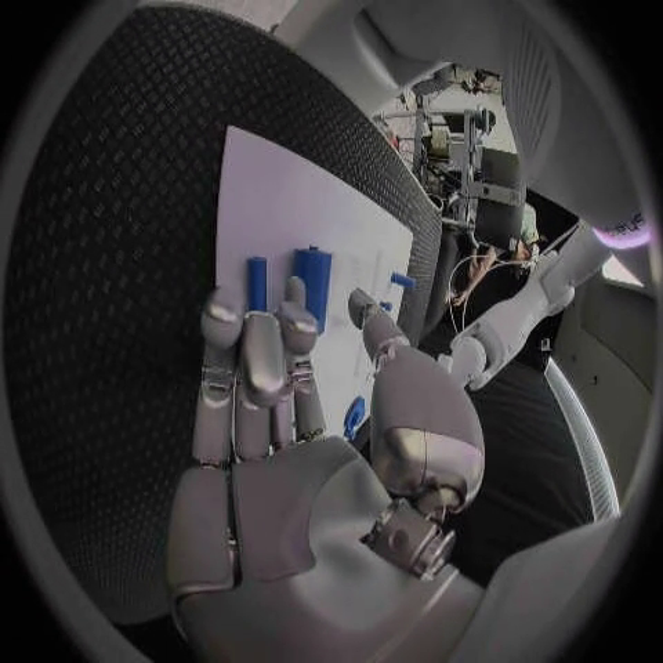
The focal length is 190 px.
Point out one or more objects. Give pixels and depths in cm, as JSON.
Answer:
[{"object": "cylinders", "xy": [314, 276], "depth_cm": 14.6}]

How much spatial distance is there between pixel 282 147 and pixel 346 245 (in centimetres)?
11.4

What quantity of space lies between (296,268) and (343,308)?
0.333ft

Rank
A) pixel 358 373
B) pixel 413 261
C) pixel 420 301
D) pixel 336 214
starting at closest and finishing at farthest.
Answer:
pixel 336 214 < pixel 358 373 < pixel 413 261 < pixel 420 301

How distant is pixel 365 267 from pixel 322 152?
135 millimetres

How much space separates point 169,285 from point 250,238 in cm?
6.5

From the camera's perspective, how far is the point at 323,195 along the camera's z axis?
6.58 inches

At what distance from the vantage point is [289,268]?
16.2cm

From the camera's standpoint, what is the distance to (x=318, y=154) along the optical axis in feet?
0.486

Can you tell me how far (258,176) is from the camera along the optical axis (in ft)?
0.382

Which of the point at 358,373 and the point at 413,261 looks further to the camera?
the point at 413,261

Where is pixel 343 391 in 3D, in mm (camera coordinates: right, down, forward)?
(24, 84, 304)

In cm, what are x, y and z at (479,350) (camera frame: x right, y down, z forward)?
(31.3, 3.5, 30.9)

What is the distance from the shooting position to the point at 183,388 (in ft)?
0.379

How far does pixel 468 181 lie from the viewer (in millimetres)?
803

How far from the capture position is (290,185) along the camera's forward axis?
13.9 cm

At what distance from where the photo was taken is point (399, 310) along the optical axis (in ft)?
1.367

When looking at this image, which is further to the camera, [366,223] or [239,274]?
[366,223]
